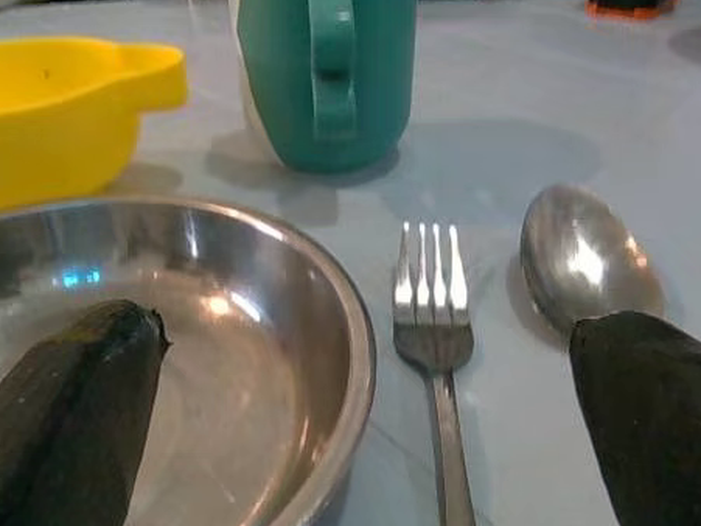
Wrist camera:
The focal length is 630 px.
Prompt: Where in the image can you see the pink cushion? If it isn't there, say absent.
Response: absent

Prompt: What's the spatial distance between the fork at pixel (437, 338) and the surface at (296, 515)? If it isn't there, say absent.
Response: 90 mm.

Prompt: Identify the one closer to the camera: the surface at (84, 318) or the surface at (198, 313).
Response: The surface at (84, 318).

Prompt: When you look at this picture and think about how far things are from the camera, which would you say is nearer, the surface at (608, 153) or the surface at (460, 476)?
Response: The surface at (460, 476).

Prompt: Please tell me whether the surface at (460, 419) or the spoon at pixel (574, 262) is farther from the camera. If it isn't there, say absent.
Response: The spoon at pixel (574, 262).

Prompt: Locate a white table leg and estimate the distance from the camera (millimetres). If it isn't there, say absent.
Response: absent

